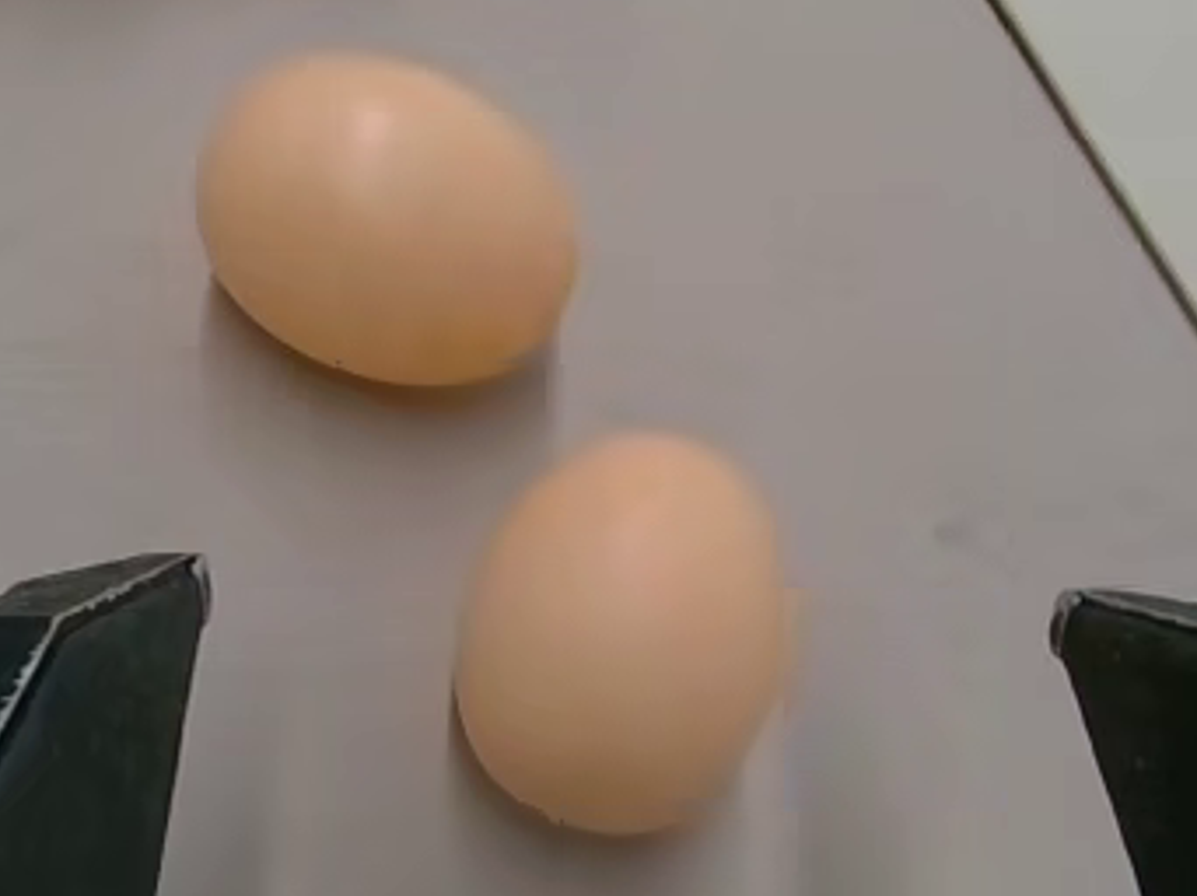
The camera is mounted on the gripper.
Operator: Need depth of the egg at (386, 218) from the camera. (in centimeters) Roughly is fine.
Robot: 15 centimeters
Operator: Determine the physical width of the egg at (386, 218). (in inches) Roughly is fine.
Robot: 2 inches
